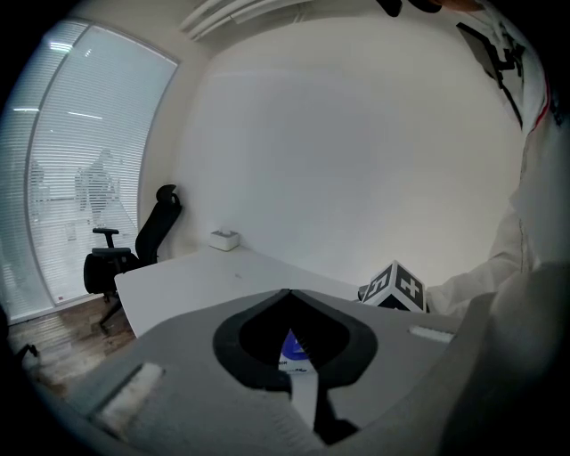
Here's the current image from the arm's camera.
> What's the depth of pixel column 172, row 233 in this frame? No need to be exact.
108 cm
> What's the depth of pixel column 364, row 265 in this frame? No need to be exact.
51 cm
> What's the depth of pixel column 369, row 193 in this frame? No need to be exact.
47 cm
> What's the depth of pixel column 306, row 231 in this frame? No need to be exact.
59 cm
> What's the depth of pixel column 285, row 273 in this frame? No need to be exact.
54 cm
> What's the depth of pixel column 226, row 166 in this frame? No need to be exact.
73 cm
